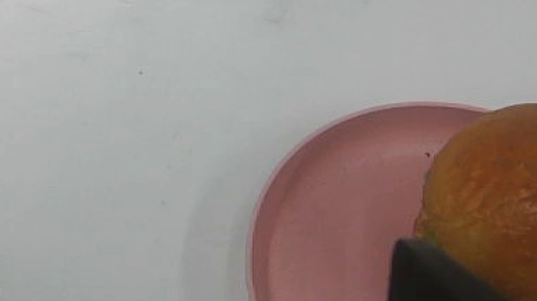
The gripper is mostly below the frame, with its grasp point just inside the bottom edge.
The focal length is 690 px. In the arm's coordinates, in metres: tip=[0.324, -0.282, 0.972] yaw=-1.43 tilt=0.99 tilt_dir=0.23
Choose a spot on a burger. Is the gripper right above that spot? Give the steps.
Burger: pixel (534, 208)
Spot straight below the gripper: below the image
Error right in the image: about 0.124 m
Error up in the image: about 0.086 m
Image right, in the arm's axes = (cos(yaw), sin(yaw)) = (cos(-1.43), sin(-1.43)) = (0.140, -0.990)
Image up, in the arm's axes = (-sin(yaw), cos(yaw)) = (0.990, 0.140)
Move = error right * image right + error up * image up = 0.124 * (0.140, -0.990) + 0.086 * (0.990, 0.140) = (0.102, -0.111) m
Goal = tip + move = (0.324, -0.282) + (0.102, -0.111) = (0.426, -0.393) m
Distance to move = sqrt(0.102^2 + (-0.111)^2) = 0.151 m
Lined up (within 0.02 m)? 0.151 >= 0.02, so no
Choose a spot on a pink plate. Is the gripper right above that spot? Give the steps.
Pink plate: pixel (332, 218)
Spot straight below the gripper: below the image
Error right in the image: about 0.054 m
Error up in the image: about 0.130 m
Image right, in the arm's axes = (cos(yaw), sin(yaw)) = (cos(-1.43), sin(-1.43)) = (0.140, -0.990)
Image up, in the arm's axes = (-sin(yaw), cos(yaw)) = (0.990, 0.140)
Move = error right * image right + error up * image up = 0.054 * (0.140, -0.990) + 0.130 * (0.990, 0.140) = (0.136, -0.035) m
Goal = tip + move = (0.324, -0.282) + (0.136, -0.035) = (0.460, -0.317) m
Distance to move = sqrt(0.136^2 + (-0.035)^2) = 0.140 m
Lined up (within 0.02 m)? 0.140 >= 0.02, so no
